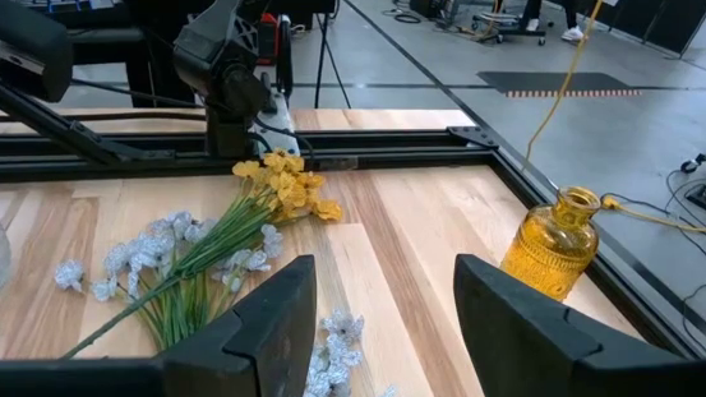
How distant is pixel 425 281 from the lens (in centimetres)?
41.1

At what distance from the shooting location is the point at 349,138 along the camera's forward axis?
1.910ft

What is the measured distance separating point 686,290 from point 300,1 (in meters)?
1.978

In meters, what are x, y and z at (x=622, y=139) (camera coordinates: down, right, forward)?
(-0.410, 1.885, 2.869)

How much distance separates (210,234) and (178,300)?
74mm

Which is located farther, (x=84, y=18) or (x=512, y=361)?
(x=84, y=18)

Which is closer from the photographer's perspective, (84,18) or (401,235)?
(401,235)

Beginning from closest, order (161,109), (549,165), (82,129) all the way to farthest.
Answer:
(82,129), (161,109), (549,165)

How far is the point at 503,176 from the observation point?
0.578 metres

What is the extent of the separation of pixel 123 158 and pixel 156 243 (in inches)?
6.20

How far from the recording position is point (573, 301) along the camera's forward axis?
1.365 ft

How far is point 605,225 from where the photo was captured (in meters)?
2.072

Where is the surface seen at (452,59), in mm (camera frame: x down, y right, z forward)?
(-1263, 905, 3742)

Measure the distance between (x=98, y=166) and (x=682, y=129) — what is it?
3909mm

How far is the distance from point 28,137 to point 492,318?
0.580m

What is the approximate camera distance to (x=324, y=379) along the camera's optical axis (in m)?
0.278

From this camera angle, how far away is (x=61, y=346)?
30.4 cm

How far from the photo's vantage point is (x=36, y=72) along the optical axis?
24.6 cm

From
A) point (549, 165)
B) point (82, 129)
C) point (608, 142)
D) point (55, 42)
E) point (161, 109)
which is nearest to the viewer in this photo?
point (55, 42)

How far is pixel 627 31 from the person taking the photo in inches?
200.19

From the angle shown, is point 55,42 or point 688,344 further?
point 688,344

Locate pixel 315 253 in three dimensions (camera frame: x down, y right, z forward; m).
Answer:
(0.057, -0.038, 0.421)

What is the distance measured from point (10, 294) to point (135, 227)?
0.376 ft
